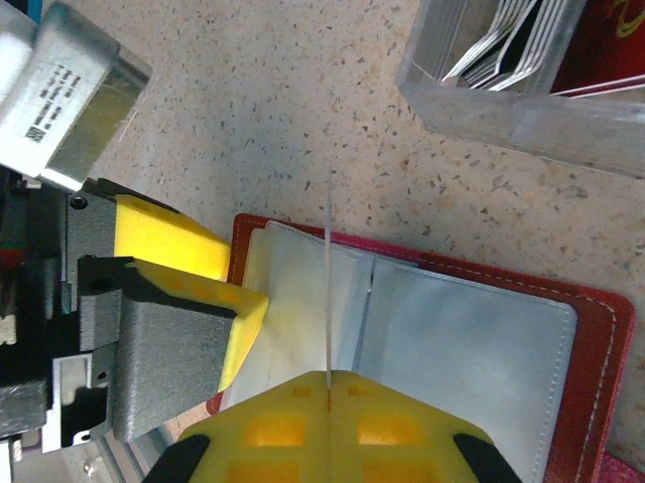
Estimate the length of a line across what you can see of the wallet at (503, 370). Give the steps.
True span ≈ 8.3 cm
Edges: (340, 333), (616, 397)
Span in the image = √((616 - 340)² + (397 - 333)²) = 283 px
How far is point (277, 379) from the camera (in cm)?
17.3
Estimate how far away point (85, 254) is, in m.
0.163
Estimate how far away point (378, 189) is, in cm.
14.7
